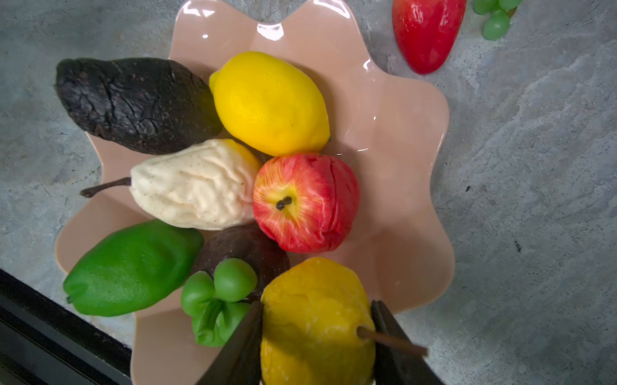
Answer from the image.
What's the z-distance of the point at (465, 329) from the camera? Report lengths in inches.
~7 inches
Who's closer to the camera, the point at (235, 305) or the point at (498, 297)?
the point at (235, 305)
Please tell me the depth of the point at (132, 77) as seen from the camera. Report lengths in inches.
~5 inches
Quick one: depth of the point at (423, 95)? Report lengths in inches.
~5 inches
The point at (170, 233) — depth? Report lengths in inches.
~5 inches
